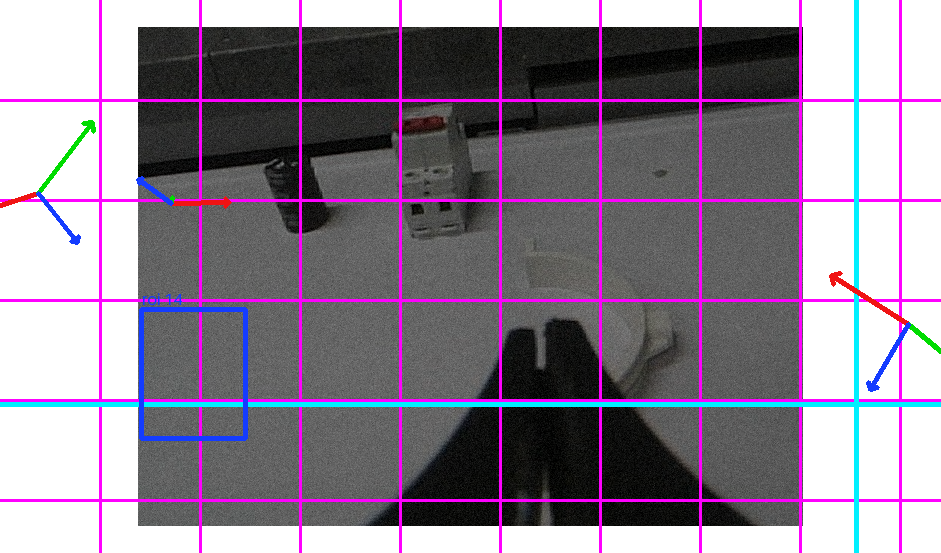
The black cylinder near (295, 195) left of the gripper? yes
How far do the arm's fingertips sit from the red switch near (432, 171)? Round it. From the fingertips, the distance to the red switch near (432, 171) comes to 14 in.
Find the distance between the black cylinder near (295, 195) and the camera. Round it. From the lens, the black cylinder near (295, 195) is about 19 in away.
